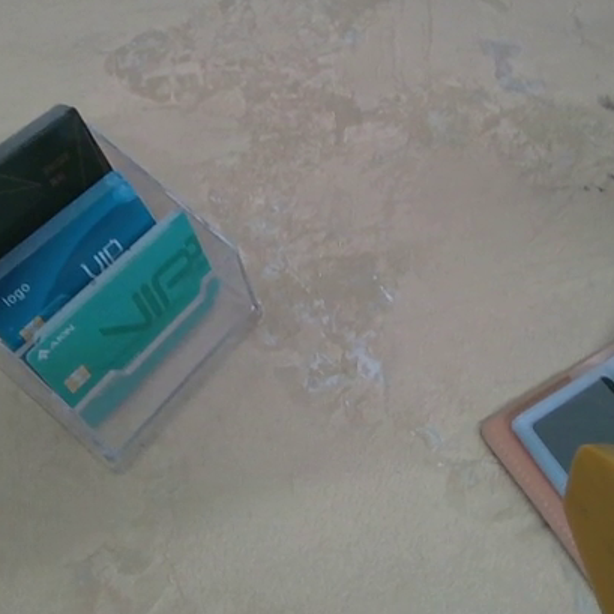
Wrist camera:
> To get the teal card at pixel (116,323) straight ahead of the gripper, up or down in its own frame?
down
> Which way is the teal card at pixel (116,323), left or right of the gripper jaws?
left
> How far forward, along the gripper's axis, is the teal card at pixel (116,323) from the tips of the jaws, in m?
approximately 0.15 metres
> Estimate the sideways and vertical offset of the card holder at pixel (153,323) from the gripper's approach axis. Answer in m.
0.05 metres to the left / 0.07 metres down
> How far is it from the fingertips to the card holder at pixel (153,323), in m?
approximately 0.19 metres
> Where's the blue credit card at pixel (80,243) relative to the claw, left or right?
left
